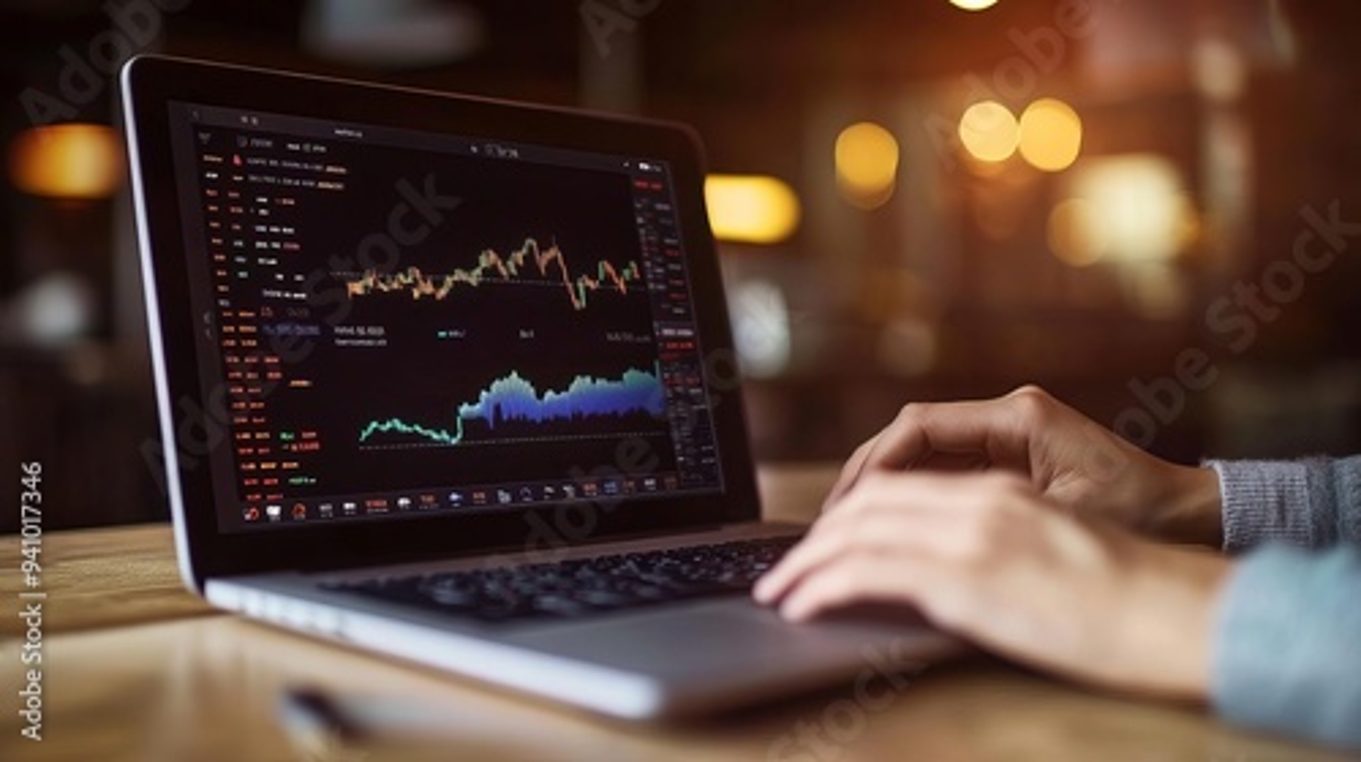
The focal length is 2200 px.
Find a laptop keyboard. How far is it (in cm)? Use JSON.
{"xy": [586, 581], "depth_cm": 88.0}
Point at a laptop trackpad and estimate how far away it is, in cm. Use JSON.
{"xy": [730, 643], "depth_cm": 78.3}
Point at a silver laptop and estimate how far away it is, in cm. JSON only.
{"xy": [458, 393], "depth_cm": 103.9}
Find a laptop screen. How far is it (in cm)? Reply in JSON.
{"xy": [436, 319], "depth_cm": 104.0}
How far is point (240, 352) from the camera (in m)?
0.963
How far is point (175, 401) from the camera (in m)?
0.936
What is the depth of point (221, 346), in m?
0.959
